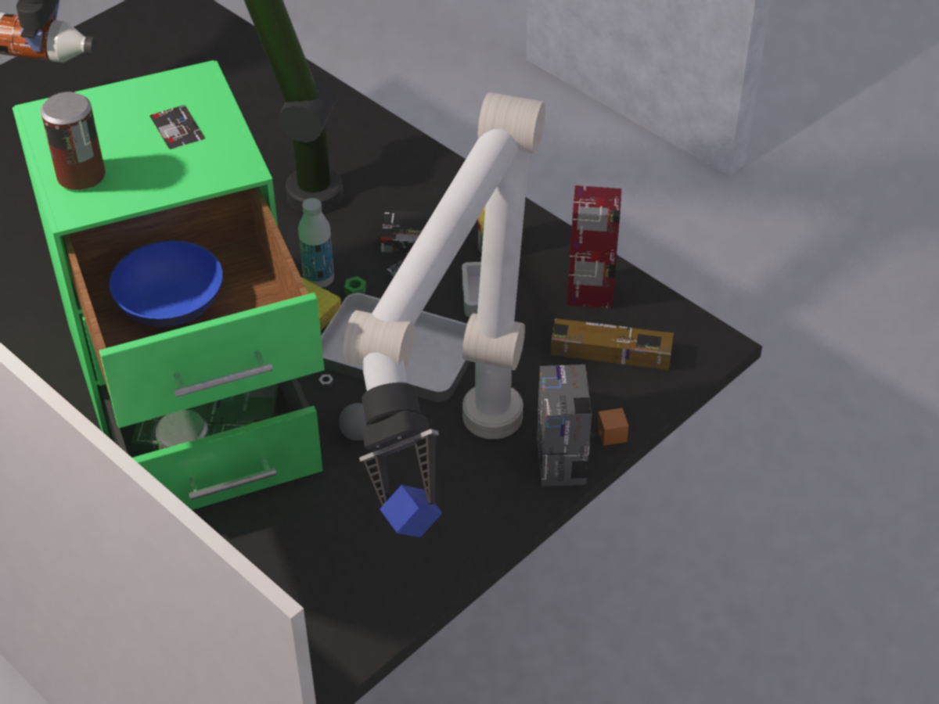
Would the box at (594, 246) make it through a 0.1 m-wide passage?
Yes.
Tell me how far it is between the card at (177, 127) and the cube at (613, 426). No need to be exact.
0.8 m.
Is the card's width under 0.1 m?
Yes.
